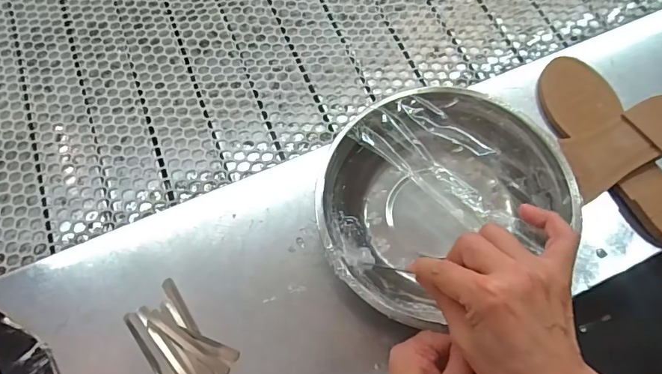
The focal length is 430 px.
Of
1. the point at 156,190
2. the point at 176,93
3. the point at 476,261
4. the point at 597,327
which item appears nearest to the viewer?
the point at 476,261

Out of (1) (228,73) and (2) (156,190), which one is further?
(1) (228,73)

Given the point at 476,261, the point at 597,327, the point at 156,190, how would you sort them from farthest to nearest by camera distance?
1. the point at 597,327
2. the point at 156,190
3. the point at 476,261

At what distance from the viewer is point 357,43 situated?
0.562 meters

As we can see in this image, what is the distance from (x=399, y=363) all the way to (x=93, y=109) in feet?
1.483

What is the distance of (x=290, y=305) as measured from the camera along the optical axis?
40.8cm

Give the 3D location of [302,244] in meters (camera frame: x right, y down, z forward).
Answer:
(-0.028, 0.057, 0.432)

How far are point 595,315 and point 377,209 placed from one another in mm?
1031

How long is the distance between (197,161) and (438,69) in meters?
0.316

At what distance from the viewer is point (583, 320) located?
117.7 cm

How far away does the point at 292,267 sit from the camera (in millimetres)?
423

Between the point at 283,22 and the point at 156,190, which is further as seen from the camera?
the point at 283,22

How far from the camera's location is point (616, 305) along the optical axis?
1.130 m

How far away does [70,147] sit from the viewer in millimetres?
502

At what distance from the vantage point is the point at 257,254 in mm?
427

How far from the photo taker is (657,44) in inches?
21.41

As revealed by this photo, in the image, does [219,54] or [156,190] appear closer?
[156,190]

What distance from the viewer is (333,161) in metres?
0.408

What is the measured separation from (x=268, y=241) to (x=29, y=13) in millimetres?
472

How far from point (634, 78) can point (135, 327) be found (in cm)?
61.5

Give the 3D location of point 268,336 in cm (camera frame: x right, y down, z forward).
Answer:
(-5.7, 13.7, 39.8)

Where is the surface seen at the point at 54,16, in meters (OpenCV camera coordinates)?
(-0.371, -0.228, 0.579)

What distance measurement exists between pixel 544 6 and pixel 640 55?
134mm
